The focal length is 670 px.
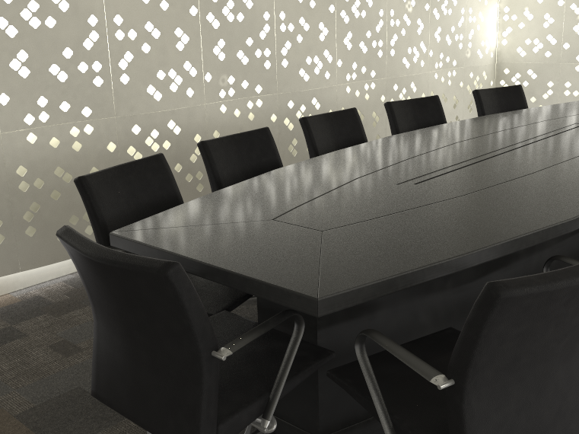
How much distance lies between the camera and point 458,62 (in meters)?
5.82

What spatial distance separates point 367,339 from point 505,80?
16.5 feet

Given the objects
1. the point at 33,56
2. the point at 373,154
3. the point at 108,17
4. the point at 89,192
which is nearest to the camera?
the point at 89,192

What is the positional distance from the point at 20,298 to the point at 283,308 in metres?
1.77

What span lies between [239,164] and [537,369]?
1669mm

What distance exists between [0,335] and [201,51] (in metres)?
1.84

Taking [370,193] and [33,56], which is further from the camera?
[33,56]

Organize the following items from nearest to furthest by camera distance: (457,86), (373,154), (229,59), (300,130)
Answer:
(373,154)
(229,59)
(300,130)
(457,86)

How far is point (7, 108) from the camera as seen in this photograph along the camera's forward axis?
295 centimetres

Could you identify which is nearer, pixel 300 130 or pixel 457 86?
pixel 300 130

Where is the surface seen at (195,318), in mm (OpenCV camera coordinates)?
(-185, 199, 1321)

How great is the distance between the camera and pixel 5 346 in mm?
2633

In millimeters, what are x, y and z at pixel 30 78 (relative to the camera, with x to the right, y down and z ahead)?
(-1170, -626, 3010)

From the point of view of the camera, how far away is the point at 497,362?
122 cm

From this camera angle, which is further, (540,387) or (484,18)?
(484,18)

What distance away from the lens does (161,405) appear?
1.45m

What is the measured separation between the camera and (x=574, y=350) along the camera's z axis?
4.39 feet

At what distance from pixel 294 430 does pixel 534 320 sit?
936 mm

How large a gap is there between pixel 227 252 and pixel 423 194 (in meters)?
0.75

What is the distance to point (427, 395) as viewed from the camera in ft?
4.87

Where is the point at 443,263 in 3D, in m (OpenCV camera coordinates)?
(0.35, 0.10, 1.52)

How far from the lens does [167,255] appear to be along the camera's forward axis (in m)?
1.65

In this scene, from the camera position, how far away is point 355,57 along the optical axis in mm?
4749
